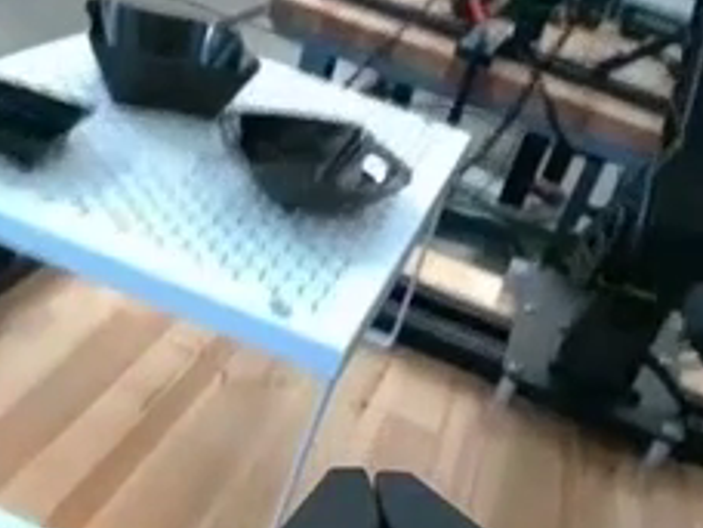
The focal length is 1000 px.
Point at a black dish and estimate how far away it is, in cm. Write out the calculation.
Pixel: (174, 60)
Opposite edges: (90, 45), (246, 81)
Size in the image = sqrt((246 - 90)^2 + (81 - 45)^2) = 160 px
Real size ≈ 7.7 cm
Distance from the camera = focal length * real size / size in the image = 1000 * 7.7 / 160 = 48.1 cm
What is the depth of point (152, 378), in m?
0.584
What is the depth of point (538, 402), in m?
0.683
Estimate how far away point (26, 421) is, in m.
0.518
